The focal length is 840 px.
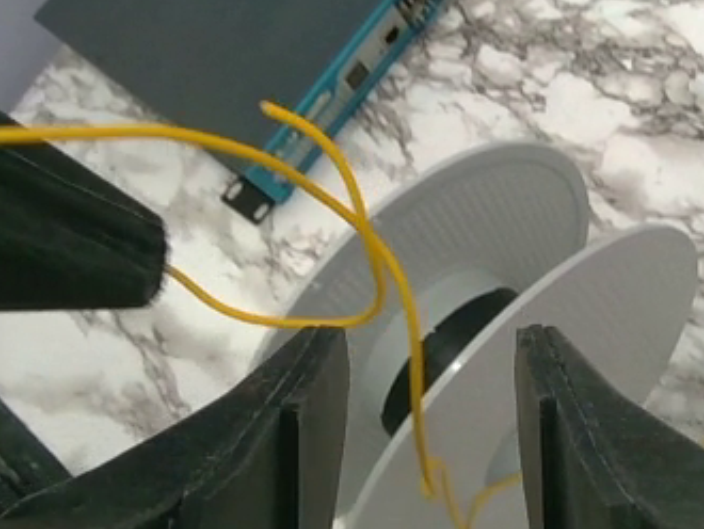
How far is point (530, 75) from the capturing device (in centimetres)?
51.4

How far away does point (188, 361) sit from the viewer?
1.829 ft

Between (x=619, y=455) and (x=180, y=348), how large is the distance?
501 millimetres

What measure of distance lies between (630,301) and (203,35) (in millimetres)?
401

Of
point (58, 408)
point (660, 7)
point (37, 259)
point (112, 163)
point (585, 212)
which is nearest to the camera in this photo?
point (37, 259)

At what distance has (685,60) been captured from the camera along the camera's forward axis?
468 mm

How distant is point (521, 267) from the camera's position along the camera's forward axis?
0.36 metres

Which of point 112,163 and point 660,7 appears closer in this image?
point 660,7

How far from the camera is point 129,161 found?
2.141ft

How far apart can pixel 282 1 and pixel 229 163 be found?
12.3cm

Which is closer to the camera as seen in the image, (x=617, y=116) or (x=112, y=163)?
(x=617, y=116)

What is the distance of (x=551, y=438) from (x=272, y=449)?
0.03 metres

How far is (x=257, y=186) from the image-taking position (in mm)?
547

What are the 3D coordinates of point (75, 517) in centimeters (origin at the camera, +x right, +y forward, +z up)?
(-2.2, 7.0, -2.0)

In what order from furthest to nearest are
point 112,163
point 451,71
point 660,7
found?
point 112,163 > point 451,71 > point 660,7

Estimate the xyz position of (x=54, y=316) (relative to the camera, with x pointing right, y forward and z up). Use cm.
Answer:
(-20.9, 62.8, -3.6)

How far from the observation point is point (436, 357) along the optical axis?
0.32m

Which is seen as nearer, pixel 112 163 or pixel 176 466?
pixel 176 466

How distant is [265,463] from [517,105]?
0.45 metres

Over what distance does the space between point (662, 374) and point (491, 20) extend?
273mm

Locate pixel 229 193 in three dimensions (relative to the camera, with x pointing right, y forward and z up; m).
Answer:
(-0.075, 0.539, 0.045)

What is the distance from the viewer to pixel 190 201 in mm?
608

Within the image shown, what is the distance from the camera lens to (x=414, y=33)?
0.57 metres
